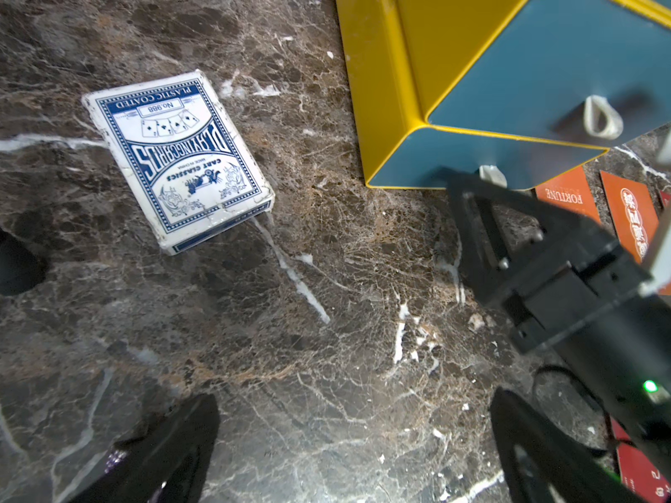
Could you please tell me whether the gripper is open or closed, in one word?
Open
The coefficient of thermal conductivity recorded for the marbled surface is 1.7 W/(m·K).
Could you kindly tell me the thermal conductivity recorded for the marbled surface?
It is 1.7 W/(m·K).
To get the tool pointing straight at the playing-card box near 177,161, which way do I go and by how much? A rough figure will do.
Left: 10cm / up: 6cm.
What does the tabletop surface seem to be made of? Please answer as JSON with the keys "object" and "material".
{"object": "tabletop", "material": "marble or marble-look stone"}
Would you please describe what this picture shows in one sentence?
A robot's wrist camera looks down on a dark, marbled surface with a blue and white pack of playing cards, a yellow and blue box-like object with white loop handles, some red packets and a black mechanical device.
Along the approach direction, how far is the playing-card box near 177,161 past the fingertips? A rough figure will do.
10cm.
